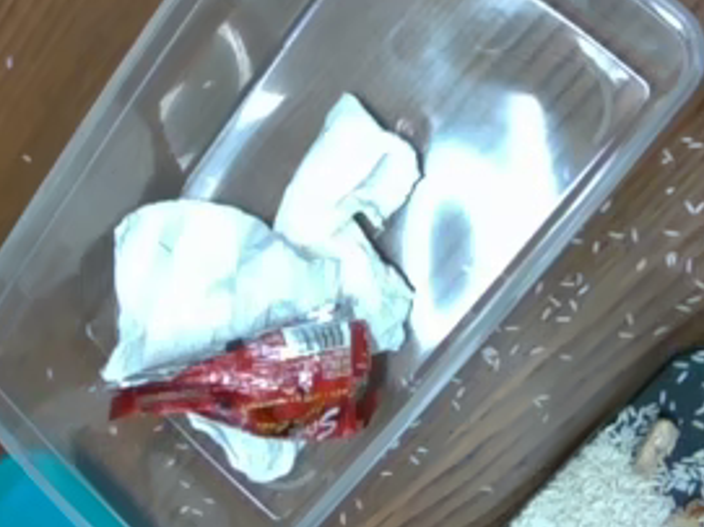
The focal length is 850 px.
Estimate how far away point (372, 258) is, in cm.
41.0
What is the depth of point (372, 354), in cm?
42.5
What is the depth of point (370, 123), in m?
0.41
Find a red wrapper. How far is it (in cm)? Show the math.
Pixel: (281, 385)
Edge pixels: (146, 380), (367, 380)
Apparent size = 367 − 146 = 221 px
True size ≈ 11.1 cm
Distance = focal length × true size / apparent size = 850 × 11.1 / 221 = 42.7 cm
